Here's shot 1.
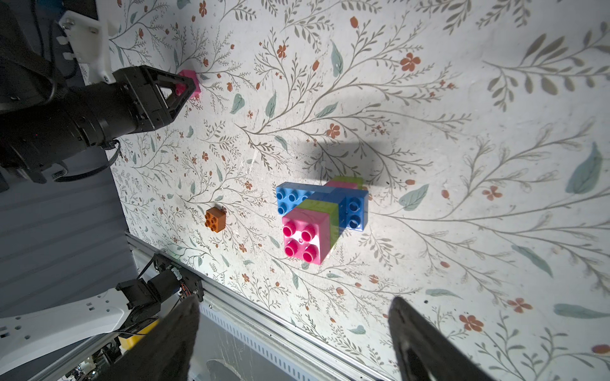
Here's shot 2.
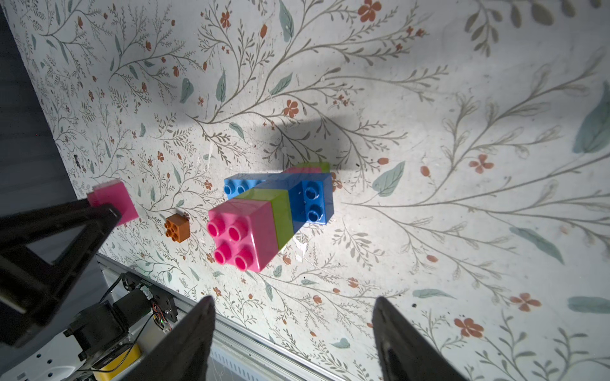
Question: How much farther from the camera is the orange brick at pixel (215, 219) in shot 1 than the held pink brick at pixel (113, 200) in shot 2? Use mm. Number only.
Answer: 207

